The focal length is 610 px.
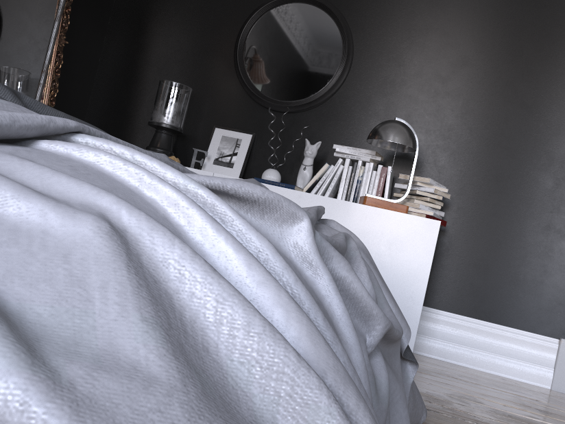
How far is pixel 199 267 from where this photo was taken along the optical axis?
0.66 m

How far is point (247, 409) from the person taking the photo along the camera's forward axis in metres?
0.62

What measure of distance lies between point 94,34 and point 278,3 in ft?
4.90

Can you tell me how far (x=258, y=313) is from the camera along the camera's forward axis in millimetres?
662

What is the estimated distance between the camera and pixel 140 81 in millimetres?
4886

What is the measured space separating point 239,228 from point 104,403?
46cm

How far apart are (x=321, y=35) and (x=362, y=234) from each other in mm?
1683

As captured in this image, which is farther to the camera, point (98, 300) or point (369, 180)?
point (369, 180)

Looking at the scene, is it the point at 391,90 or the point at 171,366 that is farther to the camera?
the point at 391,90

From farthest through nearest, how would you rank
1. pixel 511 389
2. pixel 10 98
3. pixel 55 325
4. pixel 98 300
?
pixel 511 389 → pixel 10 98 → pixel 98 300 → pixel 55 325

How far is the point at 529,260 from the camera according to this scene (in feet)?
13.3

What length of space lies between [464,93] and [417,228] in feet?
4.03

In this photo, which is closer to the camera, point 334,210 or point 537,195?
point 334,210

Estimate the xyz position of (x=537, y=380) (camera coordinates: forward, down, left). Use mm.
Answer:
(3951, 1102, -1673)

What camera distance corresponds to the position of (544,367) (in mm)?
3957

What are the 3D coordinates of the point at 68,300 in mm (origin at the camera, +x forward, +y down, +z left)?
(547, 79, 190)

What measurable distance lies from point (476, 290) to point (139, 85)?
3.01 meters

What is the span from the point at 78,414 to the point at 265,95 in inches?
168

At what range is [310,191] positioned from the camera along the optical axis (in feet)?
13.8

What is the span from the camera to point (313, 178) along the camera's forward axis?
409cm

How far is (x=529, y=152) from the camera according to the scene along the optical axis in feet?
13.5

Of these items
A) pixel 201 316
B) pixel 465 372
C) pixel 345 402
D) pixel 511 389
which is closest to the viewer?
pixel 201 316

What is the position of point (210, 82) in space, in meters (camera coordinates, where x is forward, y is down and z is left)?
(4.74, -1.01, 0.56)
